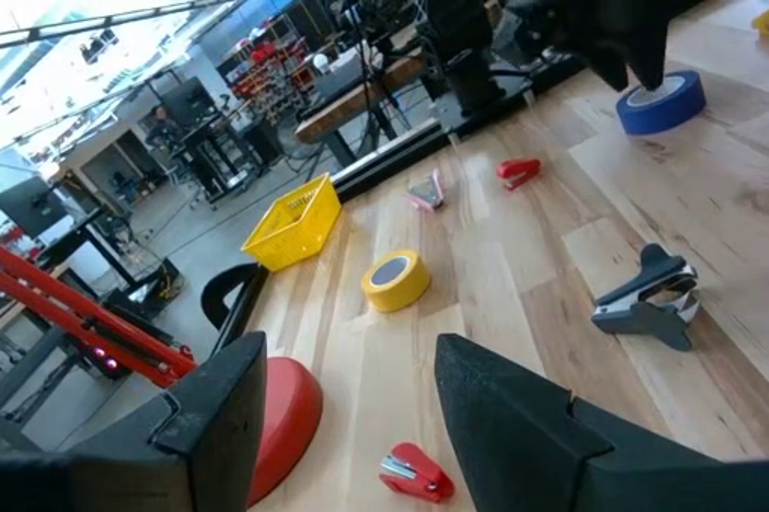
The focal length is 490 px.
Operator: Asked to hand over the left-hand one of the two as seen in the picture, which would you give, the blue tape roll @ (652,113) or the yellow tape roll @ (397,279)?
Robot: the yellow tape roll
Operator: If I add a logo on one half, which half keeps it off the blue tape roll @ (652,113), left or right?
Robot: left
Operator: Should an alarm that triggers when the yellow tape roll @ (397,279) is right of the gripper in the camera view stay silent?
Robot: no
